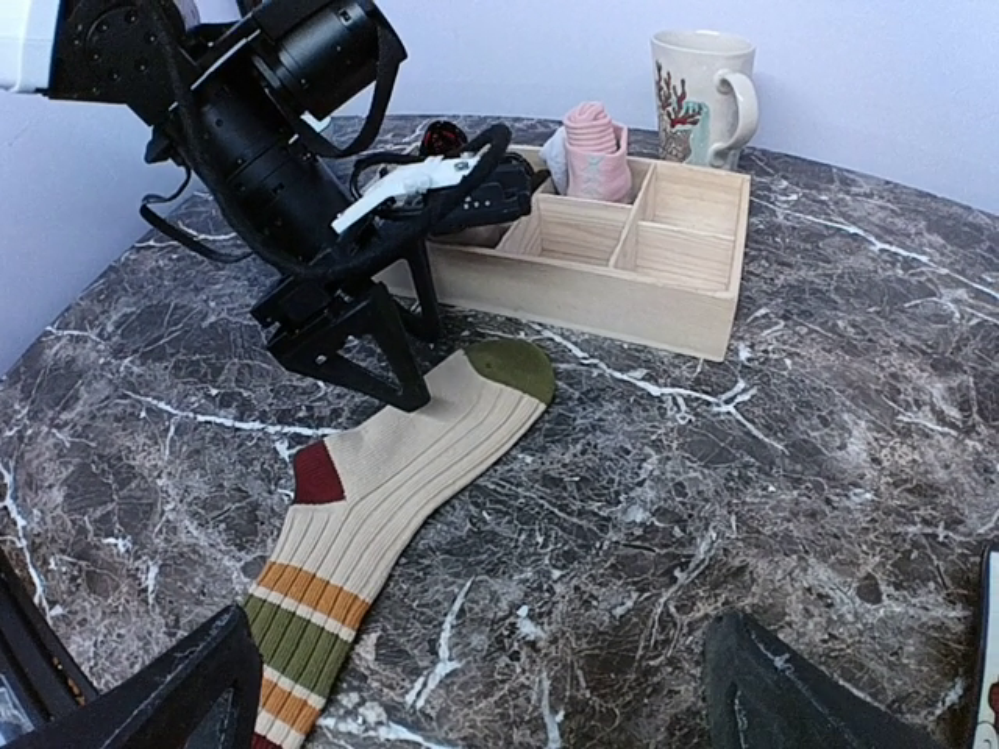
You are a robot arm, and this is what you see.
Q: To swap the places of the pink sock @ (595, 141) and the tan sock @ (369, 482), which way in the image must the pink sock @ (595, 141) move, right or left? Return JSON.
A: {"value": "left"}
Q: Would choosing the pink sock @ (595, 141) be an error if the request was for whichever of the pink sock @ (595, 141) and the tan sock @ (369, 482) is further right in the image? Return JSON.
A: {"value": "no"}
